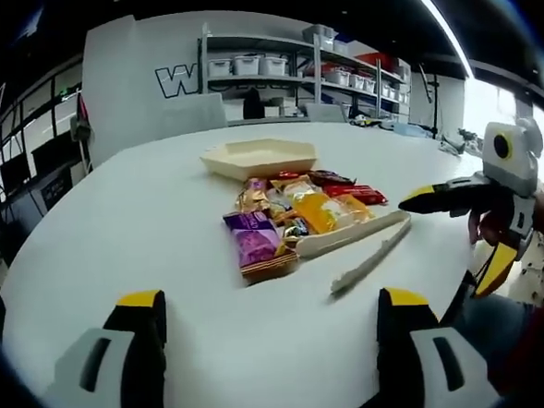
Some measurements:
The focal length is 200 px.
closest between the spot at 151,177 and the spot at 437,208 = the spot at 437,208
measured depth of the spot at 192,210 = 8.8 inches
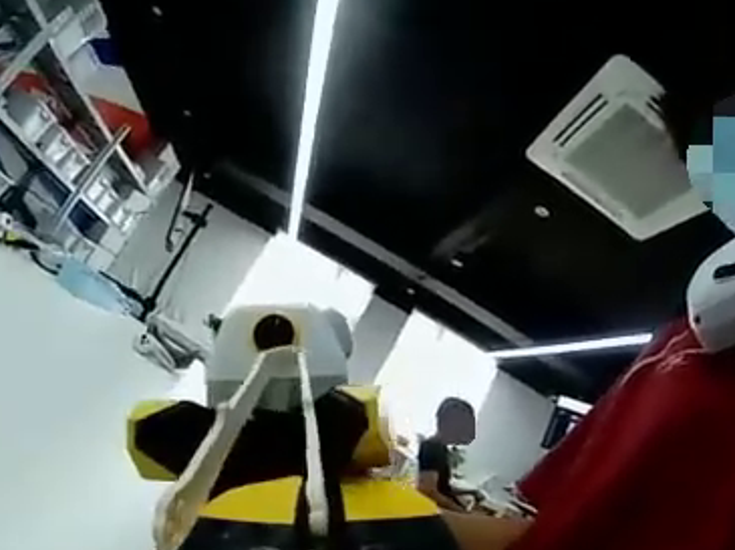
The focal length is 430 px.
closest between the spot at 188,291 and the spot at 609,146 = the spot at 609,146
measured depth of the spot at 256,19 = 95.3 inches
